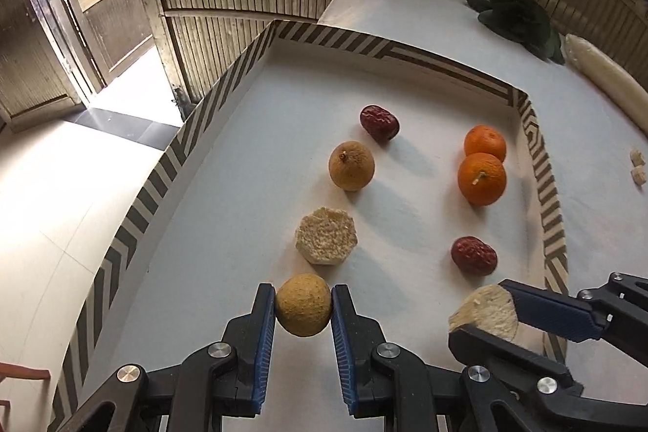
grip width for the rough beige chunk at [325, 236] = 1.1 inches
the small brown round fruit at [352, 165] width, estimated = 1.0 inches
proximity winner the rough beige chunk at [325, 236] vs the tan fruit at [303, 302] = the tan fruit
